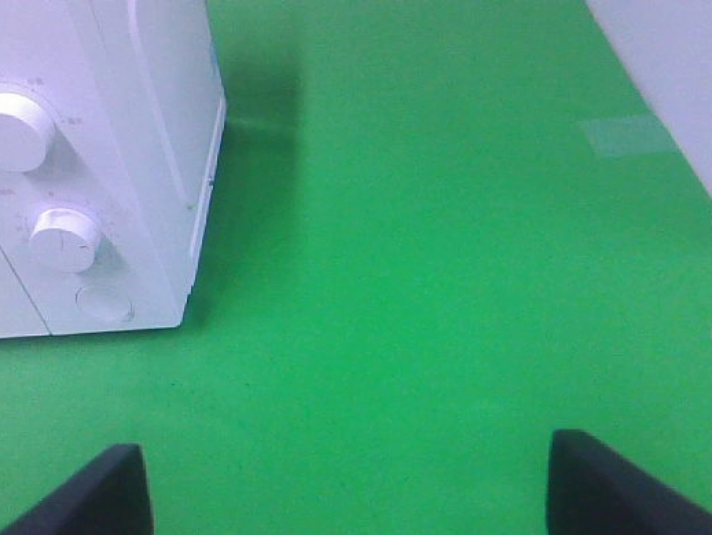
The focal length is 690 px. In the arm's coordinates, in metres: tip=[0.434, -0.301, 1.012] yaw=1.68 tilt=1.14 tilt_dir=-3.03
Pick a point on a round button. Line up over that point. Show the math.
Round button: pixel (11, 129)
Going straight down, the gripper lands: below the image
Gap right in the image ~ -0.158 m
Gap up in the image ~ 0.243 m
Image right, in the arm's axes = (cos(yaw), sin(yaw)) = (cos(1.68), sin(1.68)) = (-0.109, 0.994)
Image up, in the arm's axes = (-sin(yaw), cos(yaw)) = (-0.994, -0.109)
Move = gap right * image right + gap up * image up = -0.158 * (-0.109, 0.994) + 0.243 * (-0.994, -0.109) = (-0.224, -0.184) m
Goal = tip + move = (0.434, -0.301) + (-0.224, -0.184) = (0.210, -0.485) m
Length of the move = sqrt((-0.224)**2 + (-0.184)**2) = 0.290 m
Lined up already (within 0.02 m)? 0.290 >= 0.02, so no
